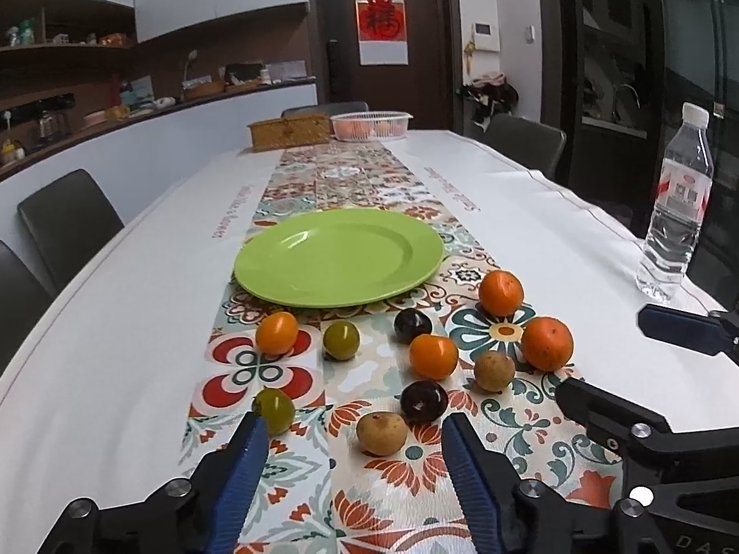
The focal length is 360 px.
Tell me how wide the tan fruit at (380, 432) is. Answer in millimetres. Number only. 29
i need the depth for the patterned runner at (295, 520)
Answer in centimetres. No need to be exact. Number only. 17
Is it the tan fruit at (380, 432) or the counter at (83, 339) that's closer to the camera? tan fruit
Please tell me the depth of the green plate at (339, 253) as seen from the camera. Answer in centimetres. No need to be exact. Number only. 39
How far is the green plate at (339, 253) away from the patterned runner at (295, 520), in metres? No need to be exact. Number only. 0.28
